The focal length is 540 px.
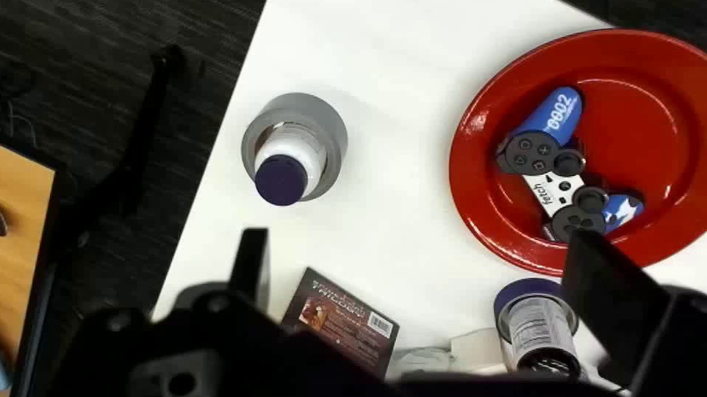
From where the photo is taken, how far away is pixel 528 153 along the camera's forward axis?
0.503 meters

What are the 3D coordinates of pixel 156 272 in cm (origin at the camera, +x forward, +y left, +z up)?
(169.1, 62.8, -23.7)

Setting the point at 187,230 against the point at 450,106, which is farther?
the point at 187,230

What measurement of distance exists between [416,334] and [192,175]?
1.010 metres

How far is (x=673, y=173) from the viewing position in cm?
53.8

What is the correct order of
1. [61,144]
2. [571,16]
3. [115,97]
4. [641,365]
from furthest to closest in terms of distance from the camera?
[61,144] > [115,97] > [571,16] > [641,365]

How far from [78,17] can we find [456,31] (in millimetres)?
1181

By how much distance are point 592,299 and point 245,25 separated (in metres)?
1.256

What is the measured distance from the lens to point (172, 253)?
1.648m

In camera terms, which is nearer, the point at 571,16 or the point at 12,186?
the point at 571,16

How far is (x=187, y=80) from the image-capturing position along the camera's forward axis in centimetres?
136.9

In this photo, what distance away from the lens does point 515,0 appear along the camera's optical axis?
1.588ft

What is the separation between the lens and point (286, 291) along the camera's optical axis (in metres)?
0.682

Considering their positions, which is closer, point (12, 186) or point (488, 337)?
point (488, 337)

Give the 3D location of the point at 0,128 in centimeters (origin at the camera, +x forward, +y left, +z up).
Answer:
(150.8, 102.8, 20.5)

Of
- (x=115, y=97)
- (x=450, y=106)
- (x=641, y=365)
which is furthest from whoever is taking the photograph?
(x=115, y=97)

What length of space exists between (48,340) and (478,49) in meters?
1.974

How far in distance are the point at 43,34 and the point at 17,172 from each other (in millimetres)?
838

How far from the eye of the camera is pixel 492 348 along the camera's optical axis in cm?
64.3

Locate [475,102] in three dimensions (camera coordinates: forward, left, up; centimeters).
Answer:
(50.8, -11.2, 9.0)

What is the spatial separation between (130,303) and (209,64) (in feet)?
2.965

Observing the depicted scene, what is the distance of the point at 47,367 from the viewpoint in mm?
1987

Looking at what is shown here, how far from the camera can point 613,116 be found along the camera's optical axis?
518mm
